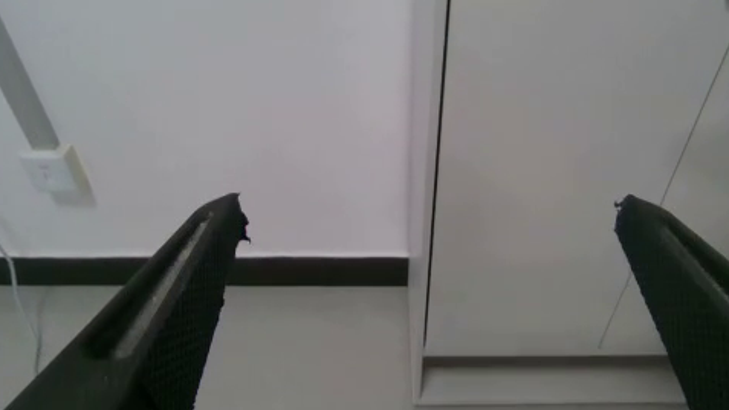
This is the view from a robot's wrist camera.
**what's the real distance the spot at pixel x=34, y=169 to the spot at pixel x=537, y=169
(in centimetres) No need to be exact. Just the number.**
64

**What is the depth value of the spot at pixel x=34, y=169? (in centimetres) No need to be exact. Just the number.**
68

**How far is the spot at pixel x=113, y=71 from where the picture was taken? (in centimetres) No need to be exact. Just the number.**
62

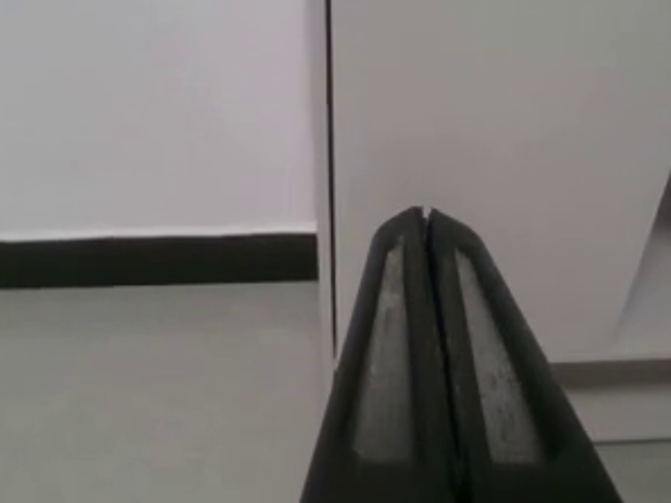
**what's the real distance the spot at pixel x=527, y=216 to the spot at pixel x=114, y=162
(in centimetres) No need to be exact. Just the number.**
40

**What is the depth value of the spot at pixel x=527, y=216? (in centimetres) No need to be exact. Just the number.**
45

**How far is the spot at pixel x=595, y=189 from where the picture was taken? (in centimetres) No need to be exact. Just the number.**
44

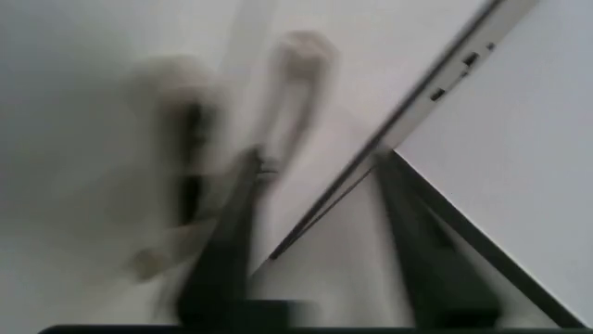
**what's the real distance the spot at pixel x=530, y=186 to the spot at pixel x=552, y=22
(in centimetres) No need to be exact. Just the number.**
44

**What is the depth value of the spot at pixel x=552, y=22? (in centimetres) No need to be exact. Just the number.**
69

**How far is the spot at pixel x=530, y=186 from where the picture was taken? (in centimetres) No need to be exact. Just the number.**
87

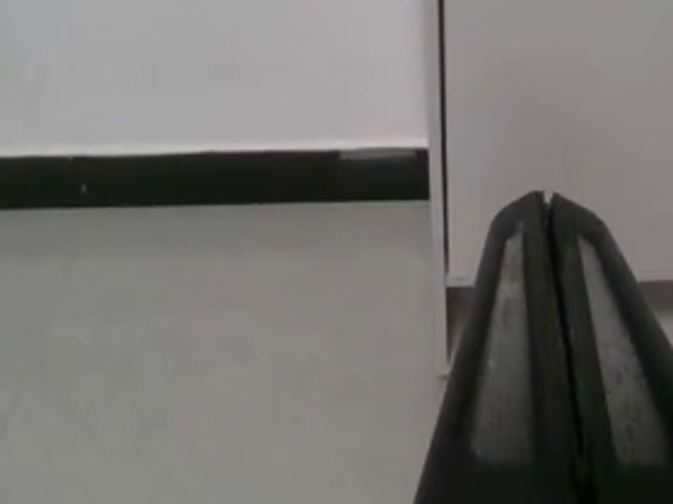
**what's the real distance the spot at pixel x=18, y=61 to the spot at pixel x=150, y=290
(in centimetres) No need to be exact. Just the number.**
22

**What is the depth value of the spot at pixel x=218, y=121? (in centimetres) No need to be exact. Just the number.**
74

**How far is the spot at pixel x=324, y=30 from where the picture was taken? (in centimetres) No need to be exact. Just the number.**
67

